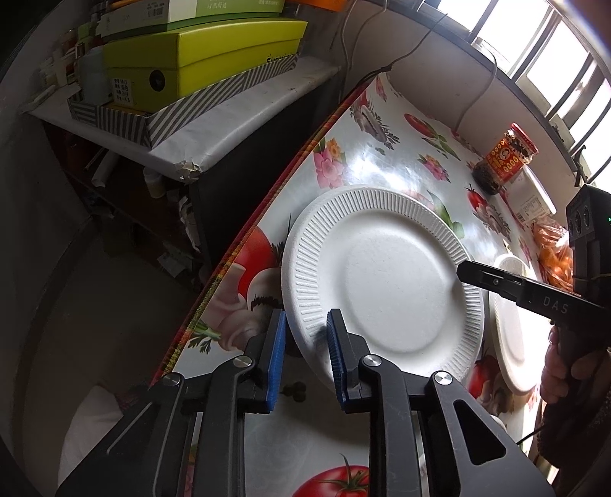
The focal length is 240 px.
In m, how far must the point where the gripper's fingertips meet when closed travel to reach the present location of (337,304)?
0.022

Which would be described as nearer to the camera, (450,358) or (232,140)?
(450,358)

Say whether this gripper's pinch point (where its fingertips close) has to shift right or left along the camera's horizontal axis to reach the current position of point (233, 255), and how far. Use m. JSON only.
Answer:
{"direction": "left", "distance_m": 0.039}

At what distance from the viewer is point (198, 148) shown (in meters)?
0.184

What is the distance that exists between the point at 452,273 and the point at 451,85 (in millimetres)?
481

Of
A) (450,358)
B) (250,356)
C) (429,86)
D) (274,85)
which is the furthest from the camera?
(429,86)

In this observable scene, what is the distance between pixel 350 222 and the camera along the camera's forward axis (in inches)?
6.54

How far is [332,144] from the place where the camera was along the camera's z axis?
0.194 meters

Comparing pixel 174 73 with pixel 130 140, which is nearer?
pixel 174 73

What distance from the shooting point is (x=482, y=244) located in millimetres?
230

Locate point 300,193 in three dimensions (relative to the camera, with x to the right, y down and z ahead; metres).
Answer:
(-0.003, -0.045, 0.165)

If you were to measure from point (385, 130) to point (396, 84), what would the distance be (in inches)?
10.23

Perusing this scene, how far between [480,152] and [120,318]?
1.181 m

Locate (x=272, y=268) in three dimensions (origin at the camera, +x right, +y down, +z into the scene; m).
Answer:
(-0.019, 0.007, 0.143)

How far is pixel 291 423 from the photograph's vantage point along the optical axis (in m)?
0.109

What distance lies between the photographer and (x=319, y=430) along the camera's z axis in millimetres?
110

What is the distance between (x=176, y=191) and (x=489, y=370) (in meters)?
0.592

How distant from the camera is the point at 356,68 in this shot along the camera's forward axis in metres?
0.406

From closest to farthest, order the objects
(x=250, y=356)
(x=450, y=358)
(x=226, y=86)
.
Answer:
(x=250, y=356) < (x=450, y=358) < (x=226, y=86)

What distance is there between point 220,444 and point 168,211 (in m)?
0.502

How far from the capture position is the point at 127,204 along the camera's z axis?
42.0 cm

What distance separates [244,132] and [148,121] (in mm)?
105

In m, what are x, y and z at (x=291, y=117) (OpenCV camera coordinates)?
(-0.021, -0.223, 0.328)

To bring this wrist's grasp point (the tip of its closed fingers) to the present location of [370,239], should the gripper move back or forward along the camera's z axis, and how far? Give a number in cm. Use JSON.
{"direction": "forward", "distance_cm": 3.7}

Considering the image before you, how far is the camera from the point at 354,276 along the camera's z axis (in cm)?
15.1

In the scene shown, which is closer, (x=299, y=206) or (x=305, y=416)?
(x=305, y=416)

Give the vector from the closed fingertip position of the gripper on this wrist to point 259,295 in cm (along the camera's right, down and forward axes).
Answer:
(-2.6, -1.2, 0.4)
